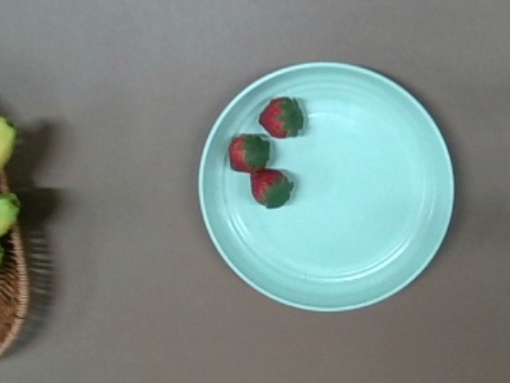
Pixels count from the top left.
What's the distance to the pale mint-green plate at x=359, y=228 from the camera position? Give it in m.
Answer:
~0.493 metres
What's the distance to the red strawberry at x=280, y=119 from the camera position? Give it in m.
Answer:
~0.452 metres
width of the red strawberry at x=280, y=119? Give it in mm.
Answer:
~32 millimetres
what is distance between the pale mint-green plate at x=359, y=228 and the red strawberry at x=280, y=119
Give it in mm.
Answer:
~112 millimetres
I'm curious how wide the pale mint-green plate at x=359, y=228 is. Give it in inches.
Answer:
~7.8 inches
